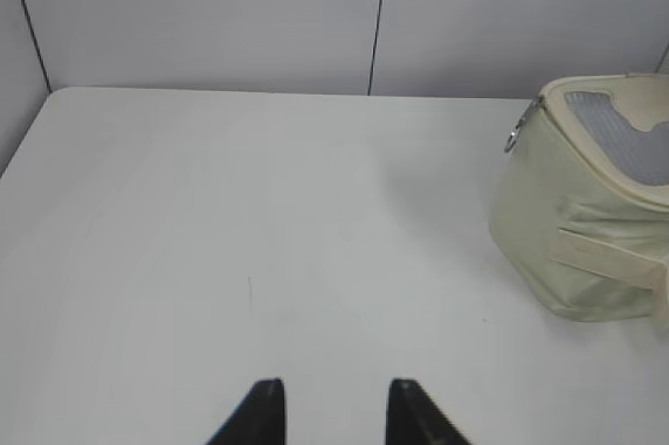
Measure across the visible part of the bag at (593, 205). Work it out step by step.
Actual size ≈ 20.2 cm
Edge pixels: (593, 76), (593, 321)
Size in the image = 321 − 76 = 245 px
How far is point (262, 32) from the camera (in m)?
0.669
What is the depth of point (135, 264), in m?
0.486
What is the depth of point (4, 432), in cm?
37.2
